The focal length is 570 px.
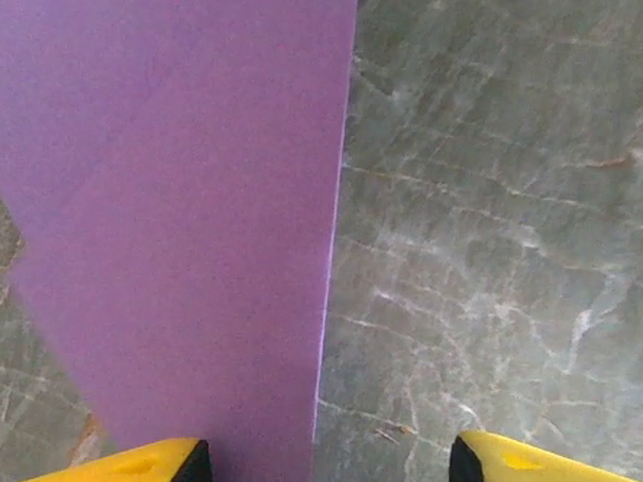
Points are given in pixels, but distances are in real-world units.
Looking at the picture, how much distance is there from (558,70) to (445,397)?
0.09 meters

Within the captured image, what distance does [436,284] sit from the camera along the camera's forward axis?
12.8cm

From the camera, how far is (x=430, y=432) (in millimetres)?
120

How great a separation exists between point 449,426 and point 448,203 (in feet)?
0.16

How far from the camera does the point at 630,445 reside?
12.0 centimetres

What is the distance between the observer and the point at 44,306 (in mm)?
124

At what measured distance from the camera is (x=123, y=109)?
5.26 inches

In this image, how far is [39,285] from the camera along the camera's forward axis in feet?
0.41

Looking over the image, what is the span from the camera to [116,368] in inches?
4.75

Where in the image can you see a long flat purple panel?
(175, 165)

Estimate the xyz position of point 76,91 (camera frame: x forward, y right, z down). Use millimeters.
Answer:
(135, -58, -35)

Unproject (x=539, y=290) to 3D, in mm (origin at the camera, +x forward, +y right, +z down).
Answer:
(128, 49, 11)

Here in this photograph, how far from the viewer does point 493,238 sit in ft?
0.43

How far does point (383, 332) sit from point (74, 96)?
0.298 feet

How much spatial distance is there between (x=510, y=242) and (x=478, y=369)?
0.098 ft
